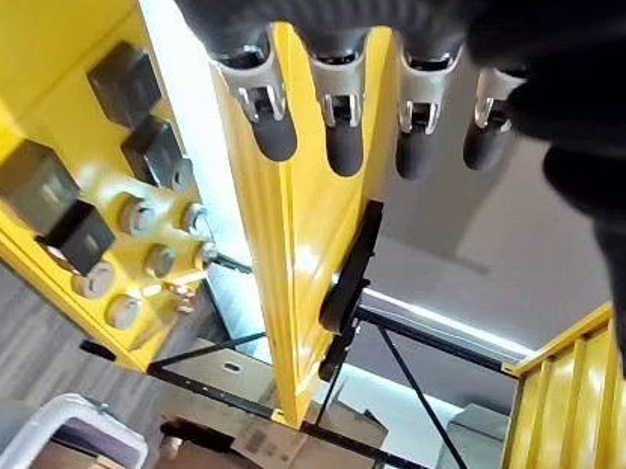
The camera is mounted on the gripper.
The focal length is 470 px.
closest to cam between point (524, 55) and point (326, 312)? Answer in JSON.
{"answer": "point (524, 55)"}

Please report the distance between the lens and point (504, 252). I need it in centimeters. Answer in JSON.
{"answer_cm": 142.6}

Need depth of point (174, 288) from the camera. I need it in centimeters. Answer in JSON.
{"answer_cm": 133.0}

